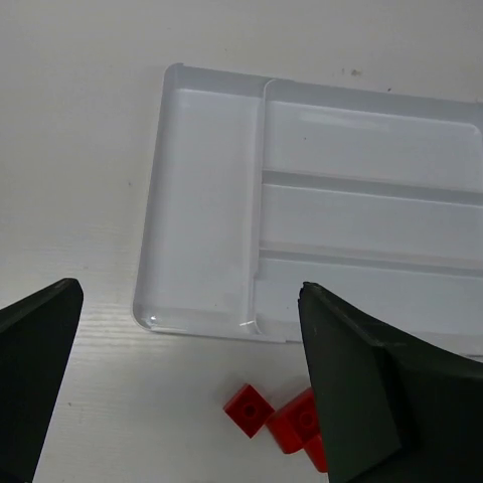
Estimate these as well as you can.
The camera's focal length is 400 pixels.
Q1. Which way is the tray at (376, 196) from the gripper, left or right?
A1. right

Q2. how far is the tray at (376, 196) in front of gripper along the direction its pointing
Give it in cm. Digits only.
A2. 22.6

